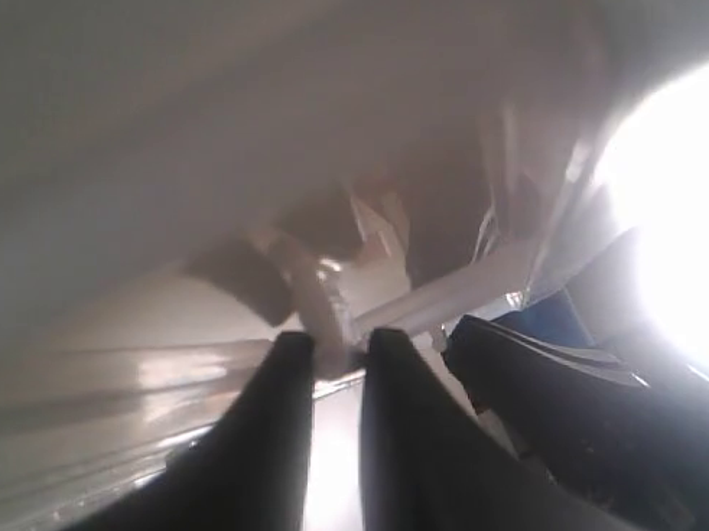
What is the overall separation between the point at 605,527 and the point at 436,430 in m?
0.024

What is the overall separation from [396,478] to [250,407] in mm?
20

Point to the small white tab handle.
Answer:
(324, 299)

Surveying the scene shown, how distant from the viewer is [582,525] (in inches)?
2.55

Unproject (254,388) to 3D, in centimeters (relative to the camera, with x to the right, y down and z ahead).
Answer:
(-1.3, 1.6, 9.5)

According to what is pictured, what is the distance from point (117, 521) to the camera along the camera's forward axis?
0.205ft

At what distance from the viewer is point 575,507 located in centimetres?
7.0

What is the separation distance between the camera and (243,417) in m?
0.087

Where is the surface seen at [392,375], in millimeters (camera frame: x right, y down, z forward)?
(5, 16, 101)

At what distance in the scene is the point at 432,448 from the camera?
0.268 ft

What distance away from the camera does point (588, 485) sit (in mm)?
288

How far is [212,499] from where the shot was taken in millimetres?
68

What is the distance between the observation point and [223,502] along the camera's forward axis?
0.067 meters
